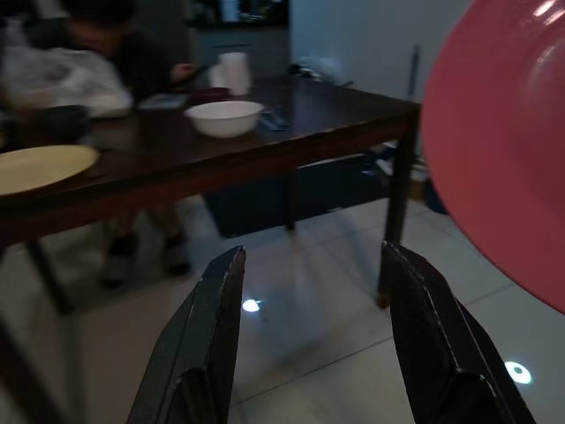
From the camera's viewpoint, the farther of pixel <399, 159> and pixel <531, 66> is pixel <399, 159>.
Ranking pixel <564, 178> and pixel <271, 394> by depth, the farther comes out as pixel <271, 394>.
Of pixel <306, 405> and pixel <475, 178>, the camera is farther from pixel <306, 405>.
